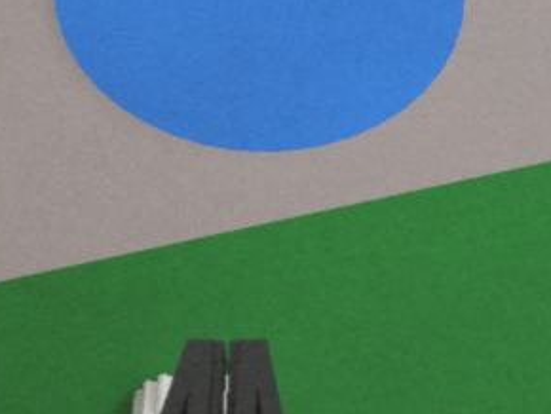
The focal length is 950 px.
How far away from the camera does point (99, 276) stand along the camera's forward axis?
0.322m

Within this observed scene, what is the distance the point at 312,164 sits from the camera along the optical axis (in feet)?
0.889

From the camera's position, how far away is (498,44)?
23.4 cm

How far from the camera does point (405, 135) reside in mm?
261

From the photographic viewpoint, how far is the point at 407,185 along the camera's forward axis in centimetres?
27.8

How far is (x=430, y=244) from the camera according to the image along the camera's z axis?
1.001 feet

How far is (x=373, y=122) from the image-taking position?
0.251m
